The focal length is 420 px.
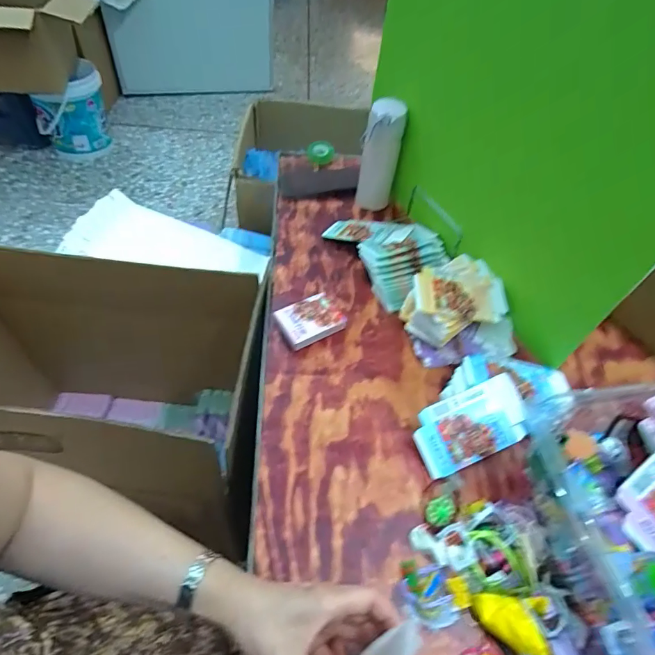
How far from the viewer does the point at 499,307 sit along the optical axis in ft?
2.10

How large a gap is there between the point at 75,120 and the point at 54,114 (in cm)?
9.6

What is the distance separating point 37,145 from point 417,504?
2284mm

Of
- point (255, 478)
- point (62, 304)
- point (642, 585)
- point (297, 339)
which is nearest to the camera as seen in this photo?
point (642, 585)

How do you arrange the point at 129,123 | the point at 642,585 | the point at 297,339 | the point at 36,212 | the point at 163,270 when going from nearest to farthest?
the point at 642,585, the point at 297,339, the point at 163,270, the point at 36,212, the point at 129,123

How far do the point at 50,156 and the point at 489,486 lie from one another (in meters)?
2.26

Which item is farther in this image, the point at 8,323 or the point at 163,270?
the point at 8,323

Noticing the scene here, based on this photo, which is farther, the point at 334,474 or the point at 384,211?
the point at 384,211

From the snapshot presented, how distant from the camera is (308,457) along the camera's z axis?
20.88 inches

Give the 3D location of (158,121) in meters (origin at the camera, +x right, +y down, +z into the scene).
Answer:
(-0.868, -1.061, 2.173)

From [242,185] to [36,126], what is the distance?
149.7 centimetres

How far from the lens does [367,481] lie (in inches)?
20.26

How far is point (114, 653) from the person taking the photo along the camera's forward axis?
1.274 ft

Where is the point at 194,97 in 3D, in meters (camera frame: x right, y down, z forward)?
(-0.748, -1.291, 2.371)

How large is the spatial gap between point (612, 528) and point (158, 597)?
1.362 ft

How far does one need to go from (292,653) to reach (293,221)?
2.208 ft

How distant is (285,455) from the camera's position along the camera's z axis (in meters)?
0.53

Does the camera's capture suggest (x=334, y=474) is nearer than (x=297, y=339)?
Yes

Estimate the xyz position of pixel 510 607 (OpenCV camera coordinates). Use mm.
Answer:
(182, 280, 422)

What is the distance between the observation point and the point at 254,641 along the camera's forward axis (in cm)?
31.2

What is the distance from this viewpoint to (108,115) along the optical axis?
82.65 inches

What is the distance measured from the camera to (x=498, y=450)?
536 mm

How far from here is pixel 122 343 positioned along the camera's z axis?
34.87 inches
